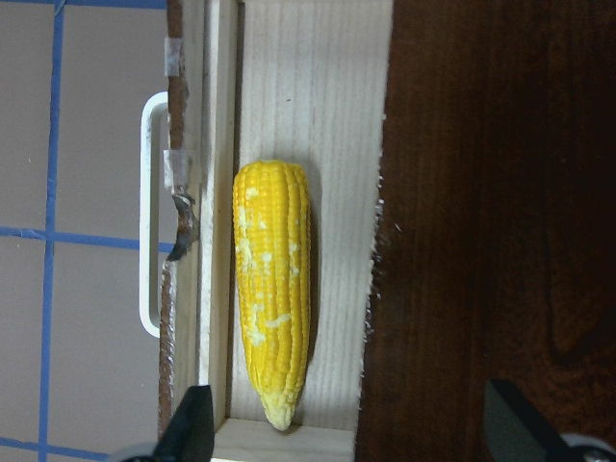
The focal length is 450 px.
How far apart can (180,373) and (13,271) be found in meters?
0.31

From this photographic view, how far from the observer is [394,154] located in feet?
0.71

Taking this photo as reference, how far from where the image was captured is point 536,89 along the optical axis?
0.21 m

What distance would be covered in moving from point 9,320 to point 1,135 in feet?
0.65

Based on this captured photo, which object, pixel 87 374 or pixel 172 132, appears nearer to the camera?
pixel 172 132

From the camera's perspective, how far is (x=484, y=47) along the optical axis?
21.0cm

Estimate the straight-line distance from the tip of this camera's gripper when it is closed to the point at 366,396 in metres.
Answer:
0.08

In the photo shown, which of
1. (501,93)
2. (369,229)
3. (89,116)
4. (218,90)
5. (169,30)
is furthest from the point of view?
(89,116)

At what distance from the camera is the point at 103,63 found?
44.4 centimetres

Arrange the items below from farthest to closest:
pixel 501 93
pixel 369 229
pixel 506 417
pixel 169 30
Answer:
pixel 369 229
pixel 169 30
pixel 501 93
pixel 506 417

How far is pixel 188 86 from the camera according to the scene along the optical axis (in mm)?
252

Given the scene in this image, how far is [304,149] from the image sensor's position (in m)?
0.31

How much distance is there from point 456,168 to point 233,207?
0.14 m

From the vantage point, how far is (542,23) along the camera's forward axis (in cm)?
20.7

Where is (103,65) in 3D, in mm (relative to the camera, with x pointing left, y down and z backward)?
(207, -167, -445)

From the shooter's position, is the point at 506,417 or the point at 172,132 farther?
the point at 172,132

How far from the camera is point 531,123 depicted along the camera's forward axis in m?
0.21

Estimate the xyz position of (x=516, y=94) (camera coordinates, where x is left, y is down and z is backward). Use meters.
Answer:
(-0.097, -0.065, -0.211)

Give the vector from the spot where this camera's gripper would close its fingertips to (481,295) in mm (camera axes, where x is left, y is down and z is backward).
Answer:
(-72, -26, -61)

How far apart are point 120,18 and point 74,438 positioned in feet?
1.46

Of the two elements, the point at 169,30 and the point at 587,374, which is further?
the point at 169,30

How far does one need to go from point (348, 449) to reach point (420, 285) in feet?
0.51

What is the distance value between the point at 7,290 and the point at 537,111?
522mm

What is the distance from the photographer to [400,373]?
0.23m

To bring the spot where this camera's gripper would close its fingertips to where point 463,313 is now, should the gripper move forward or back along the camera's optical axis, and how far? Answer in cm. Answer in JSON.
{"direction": "forward", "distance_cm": 6.3}

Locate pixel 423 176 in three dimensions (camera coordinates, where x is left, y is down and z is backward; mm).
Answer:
(-55, -27, -218)

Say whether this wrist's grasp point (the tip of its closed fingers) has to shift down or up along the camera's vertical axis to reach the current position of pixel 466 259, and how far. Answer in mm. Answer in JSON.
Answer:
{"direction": "up", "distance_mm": 44}
